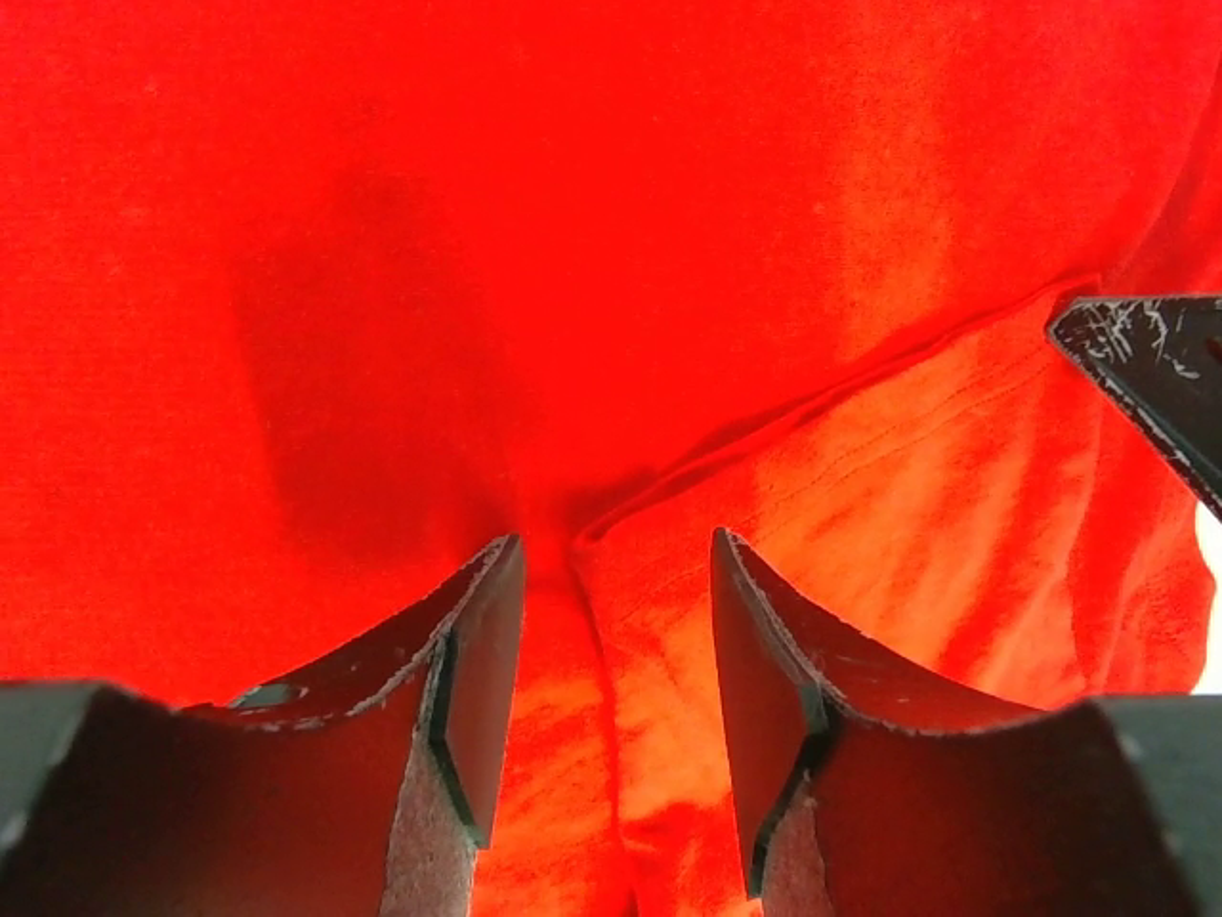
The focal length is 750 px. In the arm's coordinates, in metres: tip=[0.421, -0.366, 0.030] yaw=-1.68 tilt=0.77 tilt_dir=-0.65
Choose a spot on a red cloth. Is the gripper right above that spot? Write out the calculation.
Red cloth: pixel (379, 285)
Going straight down, the gripper lands at: (591, 538)
Error right in the image ≈ -0.040 m
Error up in the image ≈ 0.052 m
Image right, in the arm's axes = (cos(yaw), sin(yaw)) = (cos(-1.68), sin(-1.68)) = (-0.109, -0.994)
Image up, in the arm's axes = (-sin(yaw), cos(yaw)) = (0.994, -0.109)
Move = error right * image right + error up * image up = -0.040 * (-0.109, -0.994) + 0.052 * (0.994, -0.109) = (0.056, 0.034) m
Target = tip + move = (0.421, -0.366) + (0.056, 0.034) = (0.477, -0.332) m
Distance to move = sqrt(0.056^2 + 0.034^2) = 0.066 m
Lined up (within 0.02 m)? 0.066 >= 0.02, so no
